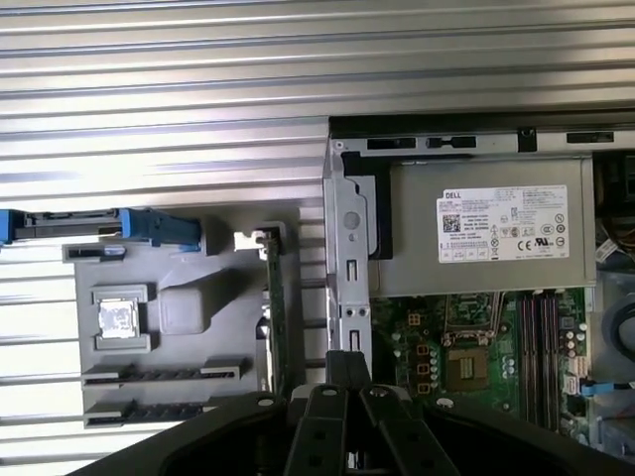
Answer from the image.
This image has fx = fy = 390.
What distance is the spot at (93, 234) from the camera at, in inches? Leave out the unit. 9.0
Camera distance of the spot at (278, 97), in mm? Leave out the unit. 380
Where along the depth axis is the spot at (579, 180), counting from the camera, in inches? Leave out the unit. 9.0
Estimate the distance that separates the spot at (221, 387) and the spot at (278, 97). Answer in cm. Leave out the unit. 28.4
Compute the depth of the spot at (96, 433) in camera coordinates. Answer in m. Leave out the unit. 0.383
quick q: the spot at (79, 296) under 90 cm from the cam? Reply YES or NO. YES
